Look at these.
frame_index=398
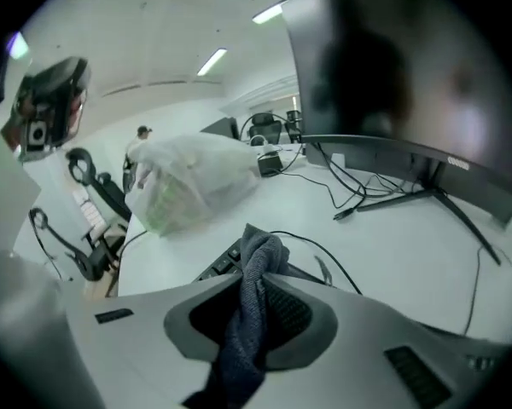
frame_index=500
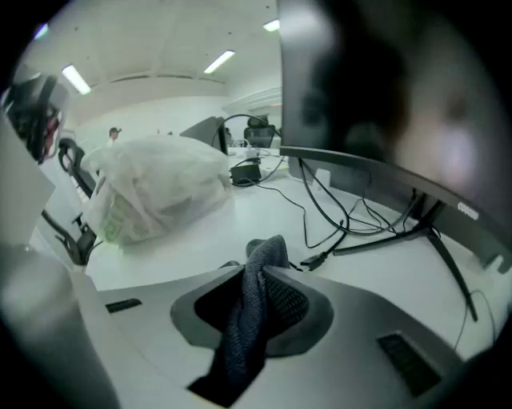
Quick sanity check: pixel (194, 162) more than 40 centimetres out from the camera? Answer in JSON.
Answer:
{"estimate": false}
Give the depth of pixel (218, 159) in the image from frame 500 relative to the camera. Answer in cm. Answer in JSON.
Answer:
{"estimate_cm": 24.5}
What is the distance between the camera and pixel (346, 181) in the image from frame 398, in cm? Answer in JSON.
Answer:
{"estimate_cm": 29.3}
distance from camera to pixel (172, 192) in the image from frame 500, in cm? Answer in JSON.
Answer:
{"estimate_cm": 18.1}
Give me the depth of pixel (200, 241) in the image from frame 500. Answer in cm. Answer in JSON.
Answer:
{"estimate_cm": 18.5}
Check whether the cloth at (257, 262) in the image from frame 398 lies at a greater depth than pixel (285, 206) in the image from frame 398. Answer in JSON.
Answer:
{"estimate": false}
